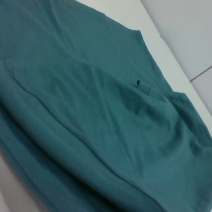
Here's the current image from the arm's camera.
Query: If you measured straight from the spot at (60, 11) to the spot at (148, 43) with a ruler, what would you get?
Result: about 0.378 m
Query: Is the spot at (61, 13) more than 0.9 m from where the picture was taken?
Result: no
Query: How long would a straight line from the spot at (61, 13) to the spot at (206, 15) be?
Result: about 0.630 m
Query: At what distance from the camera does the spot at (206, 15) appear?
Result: about 0.898 m
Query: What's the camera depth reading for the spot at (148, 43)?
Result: about 0.768 m
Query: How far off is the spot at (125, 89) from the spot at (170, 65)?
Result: about 0.417 m
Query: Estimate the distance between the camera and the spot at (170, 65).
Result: about 0.824 m
